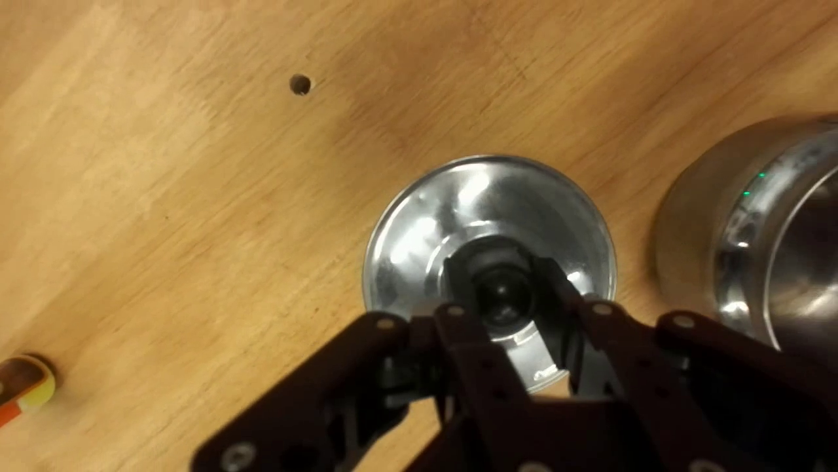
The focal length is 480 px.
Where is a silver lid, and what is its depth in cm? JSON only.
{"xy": [490, 195], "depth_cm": 17.8}
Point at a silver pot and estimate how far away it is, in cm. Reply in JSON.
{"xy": [746, 227], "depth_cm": 17.2}
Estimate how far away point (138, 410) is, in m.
0.256
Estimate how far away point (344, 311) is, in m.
0.244
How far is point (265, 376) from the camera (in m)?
0.252
